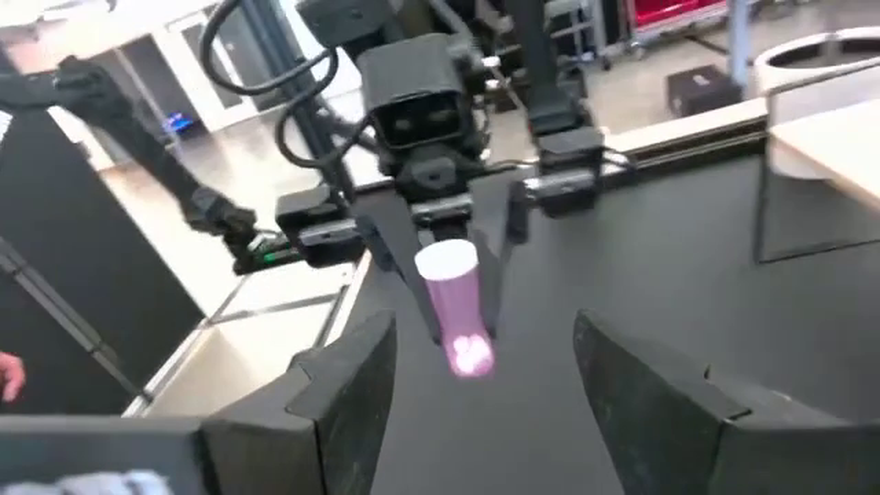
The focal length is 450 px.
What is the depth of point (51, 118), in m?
1.922
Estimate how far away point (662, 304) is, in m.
0.452
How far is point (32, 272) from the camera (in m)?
1.740
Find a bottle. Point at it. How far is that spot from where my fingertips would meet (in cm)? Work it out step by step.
Where the fingertips would meet: at (485, 326), depth ~ 10.9 cm
Bottle: at (457, 310), depth ~ 20.1 cm
Ahead = object depth - fingertip depth = 20.1 - 10.9 = 9.2 cm
Right of the fingertips ~ -0.4 cm
Down from the fingertips ~ 0.8 cm
Total distance = sqrt(ahead**2 + right**2 + down**2) = sqrt(9.2**2 + (-0.4)**2 + 0.8**2) = 9.2 cm
